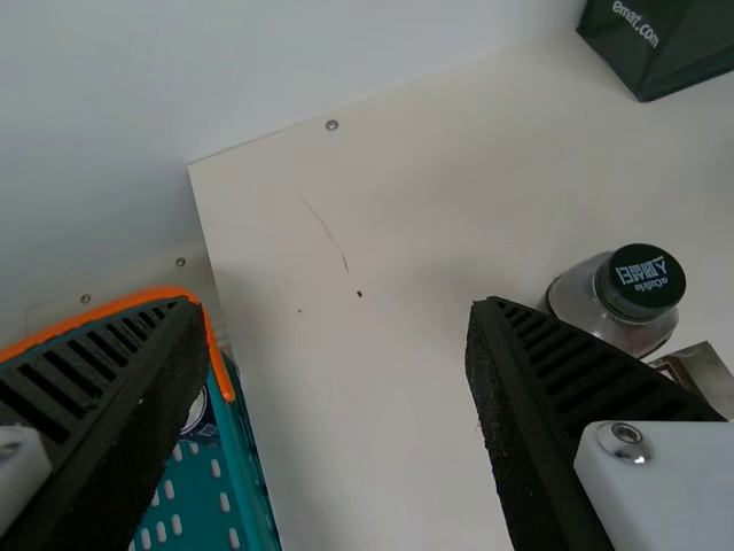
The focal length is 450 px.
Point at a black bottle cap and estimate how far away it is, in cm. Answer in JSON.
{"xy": [640, 280], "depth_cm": 23.0}
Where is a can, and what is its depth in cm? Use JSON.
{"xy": [200, 429], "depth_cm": 38.3}
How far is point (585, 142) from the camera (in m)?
0.46
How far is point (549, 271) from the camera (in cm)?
41.1
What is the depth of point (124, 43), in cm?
37.1
